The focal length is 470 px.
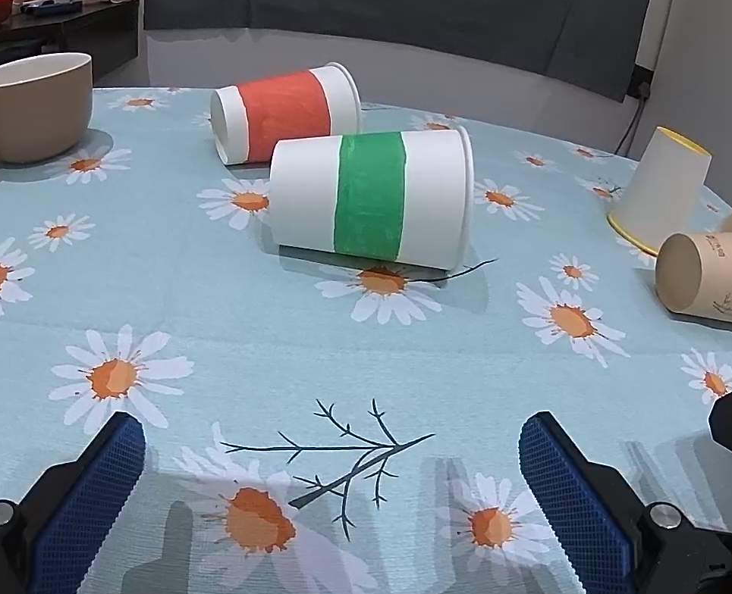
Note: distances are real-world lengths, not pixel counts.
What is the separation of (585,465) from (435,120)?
0.45 m

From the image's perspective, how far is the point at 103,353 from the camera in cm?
16.1

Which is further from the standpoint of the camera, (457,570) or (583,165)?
(583,165)

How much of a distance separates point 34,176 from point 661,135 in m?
0.47

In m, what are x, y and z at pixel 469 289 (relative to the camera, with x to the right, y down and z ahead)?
(0.054, -0.004, 0.239)

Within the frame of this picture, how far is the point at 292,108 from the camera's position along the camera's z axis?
0.28 metres

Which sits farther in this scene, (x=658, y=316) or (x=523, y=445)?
(x=658, y=316)

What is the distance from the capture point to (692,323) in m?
0.26

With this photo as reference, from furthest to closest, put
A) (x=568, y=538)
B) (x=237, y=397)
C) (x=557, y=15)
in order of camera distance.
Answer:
(x=557, y=15) → (x=237, y=397) → (x=568, y=538)

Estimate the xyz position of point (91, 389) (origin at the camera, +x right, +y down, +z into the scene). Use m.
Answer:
(-0.100, 0.035, 0.147)

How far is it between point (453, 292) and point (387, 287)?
0.113 ft

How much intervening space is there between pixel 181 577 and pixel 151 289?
130 millimetres

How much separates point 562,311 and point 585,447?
0.09 m

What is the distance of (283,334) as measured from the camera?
0.19 m

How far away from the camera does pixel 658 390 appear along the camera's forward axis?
202 millimetres

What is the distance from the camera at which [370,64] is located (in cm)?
92.6

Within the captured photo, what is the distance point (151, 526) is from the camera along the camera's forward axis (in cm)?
11.6

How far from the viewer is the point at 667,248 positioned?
264 millimetres

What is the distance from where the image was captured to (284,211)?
0.21m

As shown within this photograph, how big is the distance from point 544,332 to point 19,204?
0.31 metres

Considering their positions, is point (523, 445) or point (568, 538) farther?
point (523, 445)

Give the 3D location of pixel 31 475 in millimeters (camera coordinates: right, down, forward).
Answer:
(-106, 59, 114)

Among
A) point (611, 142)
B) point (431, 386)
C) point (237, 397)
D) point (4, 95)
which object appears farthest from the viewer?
point (611, 142)
